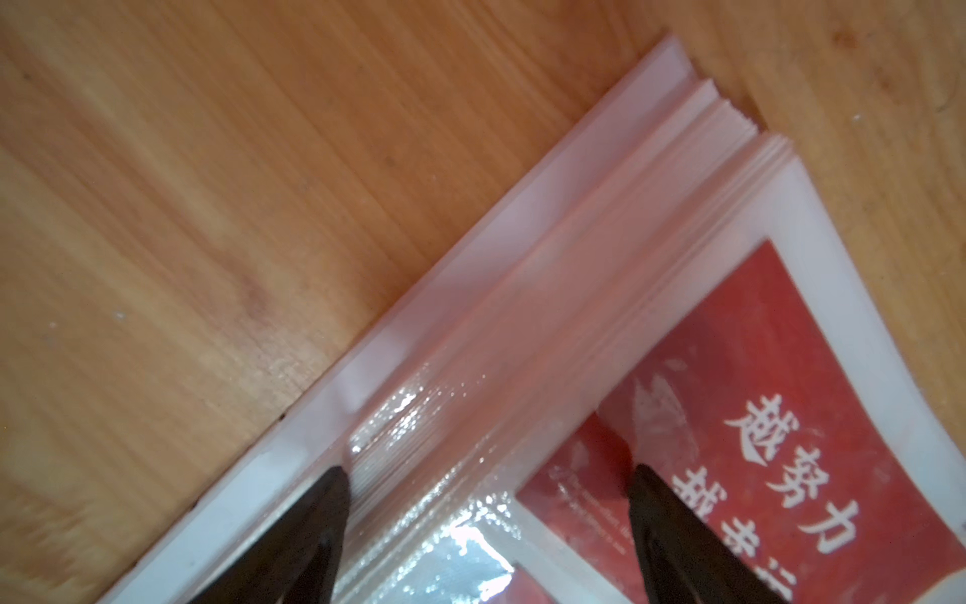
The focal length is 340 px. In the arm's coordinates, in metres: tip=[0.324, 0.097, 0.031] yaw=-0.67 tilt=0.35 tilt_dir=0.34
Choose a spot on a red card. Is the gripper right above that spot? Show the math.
Red card: at (736, 409)
Where the gripper would land: (484, 487)
Error right in the image ≈ 0.071 m
Error up in the image ≈ 0.019 m
Image right, in the arm's axes = (cos(yaw), sin(yaw)) = (cos(-0.67), sin(-0.67)) = (0.784, -0.621)
Image up, in the arm's axes = (-sin(yaw), cos(yaw)) = (0.621, 0.784)
Move = error right * image right + error up * image up = 0.071 * (0.784, -0.621) + 0.019 * (0.621, 0.784) = (0.067, -0.029) m
Target = tip + move = (0.324, 0.097) + (0.067, -0.029) = (0.391, 0.068) m
Length of the move = sqrt(0.067^2 + (-0.029)^2) = 0.073 m
Lined up (within 0.02 m)? 0.073 >= 0.02, so no
